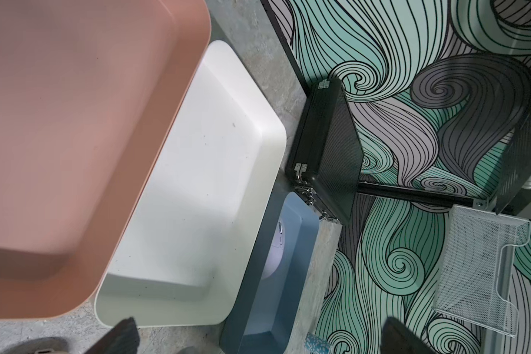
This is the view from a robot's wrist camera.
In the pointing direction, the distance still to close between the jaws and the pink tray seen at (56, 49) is 140 mm.
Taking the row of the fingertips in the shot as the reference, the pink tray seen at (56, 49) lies above it.
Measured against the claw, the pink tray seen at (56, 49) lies left.
